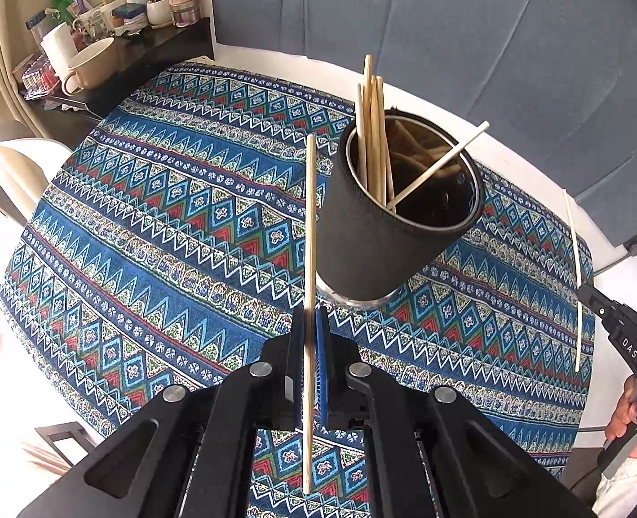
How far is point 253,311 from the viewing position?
27.6cm

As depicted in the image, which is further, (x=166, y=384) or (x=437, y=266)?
(x=437, y=266)

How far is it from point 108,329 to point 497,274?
50.6cm

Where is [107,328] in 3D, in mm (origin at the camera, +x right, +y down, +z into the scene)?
(-238, 82, 241)

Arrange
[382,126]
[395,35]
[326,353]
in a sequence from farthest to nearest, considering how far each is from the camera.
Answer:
[395,35] → [382,126] → [326,353]

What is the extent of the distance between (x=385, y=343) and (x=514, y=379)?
0.209 metres

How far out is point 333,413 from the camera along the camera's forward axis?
65 mm

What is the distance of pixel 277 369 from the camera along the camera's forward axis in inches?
3.23

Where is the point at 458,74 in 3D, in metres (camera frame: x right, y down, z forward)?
(0.255, -0.323, 0.366)

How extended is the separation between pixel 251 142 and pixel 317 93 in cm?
16.2

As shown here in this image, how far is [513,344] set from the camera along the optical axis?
300 mm

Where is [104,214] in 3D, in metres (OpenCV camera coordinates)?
(-0.287, -0.056, 0.287)

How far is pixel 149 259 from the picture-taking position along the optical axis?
0.276m

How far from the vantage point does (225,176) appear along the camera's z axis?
13.02 inches

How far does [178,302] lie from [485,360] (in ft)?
1.211

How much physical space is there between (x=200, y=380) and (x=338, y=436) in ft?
0.493

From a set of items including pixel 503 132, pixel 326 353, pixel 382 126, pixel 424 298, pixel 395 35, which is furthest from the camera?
pixel 503 132

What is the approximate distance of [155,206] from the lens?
0.301m

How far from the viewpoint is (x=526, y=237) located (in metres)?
0.373

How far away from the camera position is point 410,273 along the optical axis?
0.217 meters

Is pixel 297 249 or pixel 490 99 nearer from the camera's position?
pixel 297 249

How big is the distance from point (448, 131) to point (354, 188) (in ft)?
1.449

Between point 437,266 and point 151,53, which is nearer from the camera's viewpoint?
point 437,266
